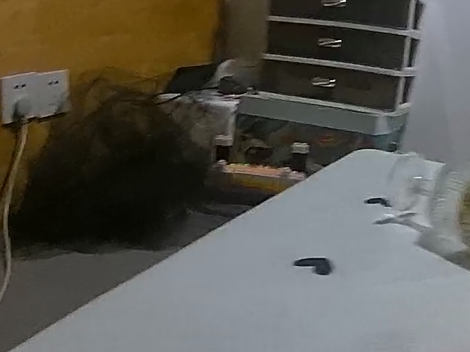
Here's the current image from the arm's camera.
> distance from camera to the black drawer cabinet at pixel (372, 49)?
110.1 centimeters
